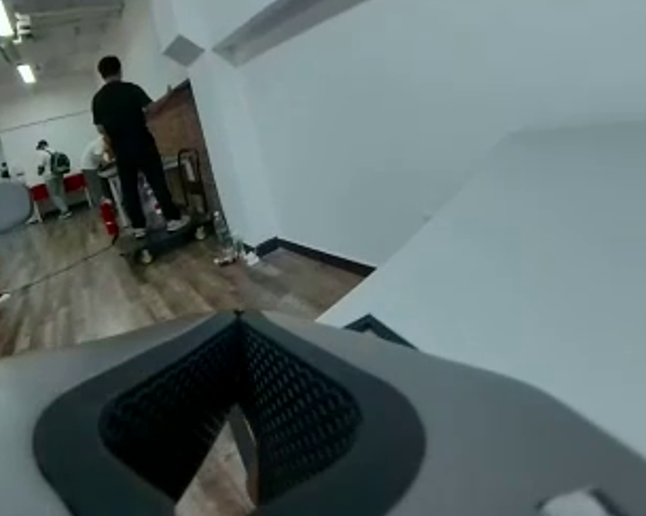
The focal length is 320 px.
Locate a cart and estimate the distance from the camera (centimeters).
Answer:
[162,235], 250.4 centimeters

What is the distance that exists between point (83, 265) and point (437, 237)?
10.493 ft

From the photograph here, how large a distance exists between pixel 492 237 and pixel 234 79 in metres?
1.91

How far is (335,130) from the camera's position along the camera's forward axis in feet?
4.70

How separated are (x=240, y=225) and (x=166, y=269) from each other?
673 mm

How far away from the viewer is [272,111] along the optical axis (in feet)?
5.56

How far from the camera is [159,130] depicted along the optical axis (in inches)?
127.23

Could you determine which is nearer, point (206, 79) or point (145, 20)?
point (206, 79)

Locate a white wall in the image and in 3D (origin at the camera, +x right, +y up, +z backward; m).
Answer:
[528,9], at (0.623, 0.624, -0.673)

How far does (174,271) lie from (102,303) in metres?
0.56

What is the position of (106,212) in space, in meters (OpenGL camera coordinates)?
(-2.545, 0.419, -3.240)

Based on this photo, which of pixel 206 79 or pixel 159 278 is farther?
pixel 159 278

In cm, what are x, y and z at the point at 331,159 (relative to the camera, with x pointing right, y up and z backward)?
(5.3, 48.1, -155.1)

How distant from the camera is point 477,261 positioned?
1.303 ft

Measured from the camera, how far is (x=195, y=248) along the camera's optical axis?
2.57 m

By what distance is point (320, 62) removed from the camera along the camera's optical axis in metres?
1.27

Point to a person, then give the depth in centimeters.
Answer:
[126, 132], 203.4 centimeters

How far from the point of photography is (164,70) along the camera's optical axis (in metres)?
2.40

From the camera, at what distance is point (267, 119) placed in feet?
5.78

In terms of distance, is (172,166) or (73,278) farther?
(172,166)
